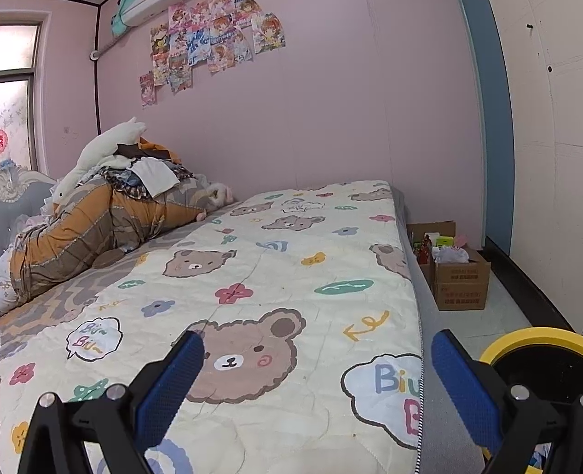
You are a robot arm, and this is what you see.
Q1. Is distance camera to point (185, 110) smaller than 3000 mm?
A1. yep

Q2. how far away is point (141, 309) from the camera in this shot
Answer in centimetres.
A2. about 55.3 cm

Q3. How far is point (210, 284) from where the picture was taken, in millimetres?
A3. about 649 mm

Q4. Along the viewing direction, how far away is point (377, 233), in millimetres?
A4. about 778 mm

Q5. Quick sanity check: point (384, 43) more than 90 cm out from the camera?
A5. yep

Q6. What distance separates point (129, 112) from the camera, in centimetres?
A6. about 192.9 cm

